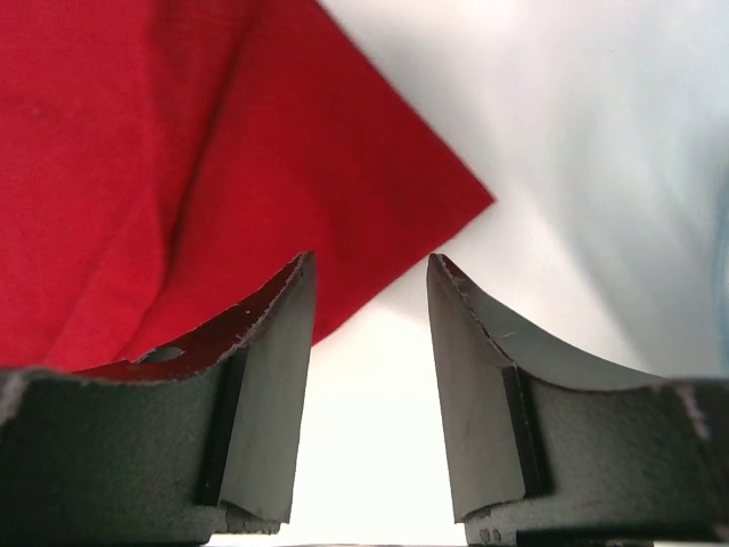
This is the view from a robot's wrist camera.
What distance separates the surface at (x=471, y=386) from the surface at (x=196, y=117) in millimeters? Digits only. 184
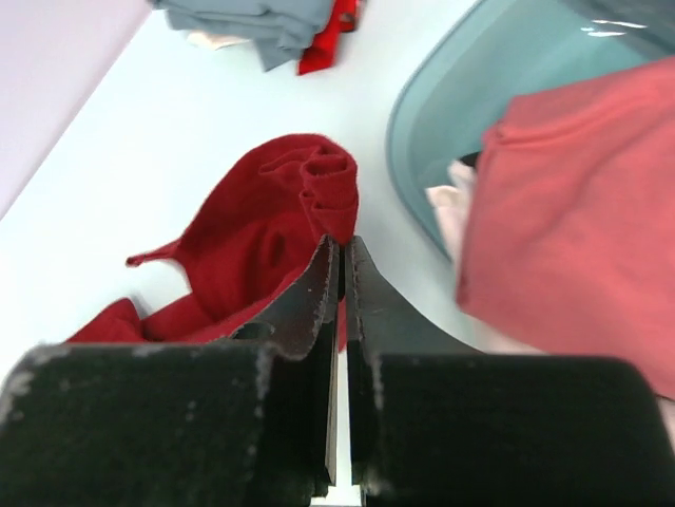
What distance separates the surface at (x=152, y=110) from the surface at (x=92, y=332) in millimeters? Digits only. 293
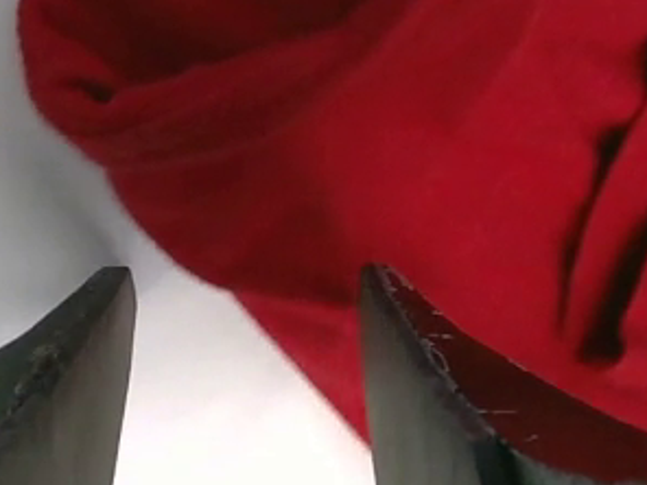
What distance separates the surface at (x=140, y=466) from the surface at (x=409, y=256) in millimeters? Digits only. 66
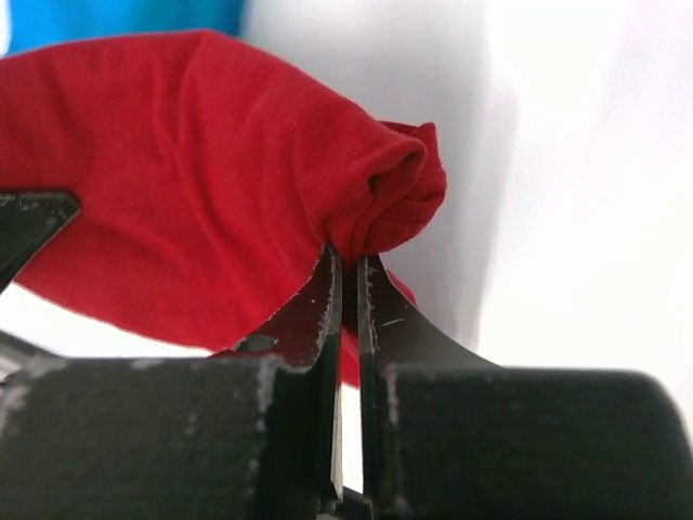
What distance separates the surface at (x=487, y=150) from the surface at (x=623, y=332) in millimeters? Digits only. 141
